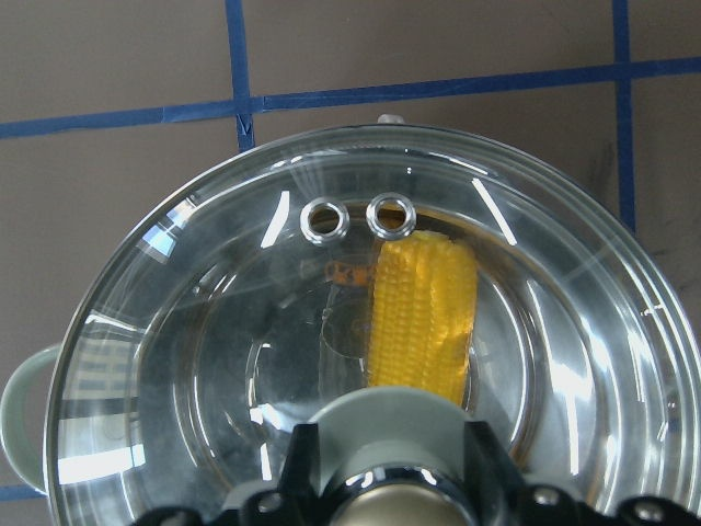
The real-world distance between the surface at (152, 504) and the surface at (214, 90) is approximately 234 millimeters.
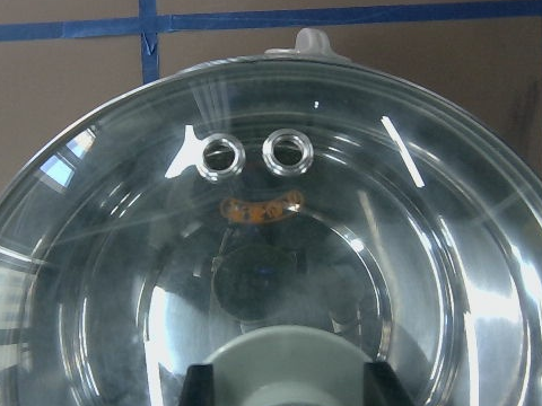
The real-world distance between the surface at (43, 156) and the surface at (507, 232) is approximately 169 millimeters.
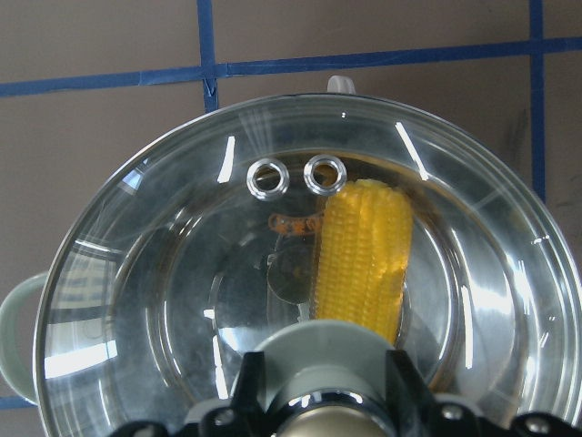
The real-world distance between the surface at (174, 99) and the surface at (228, 36) is approximately 60 millimeters.
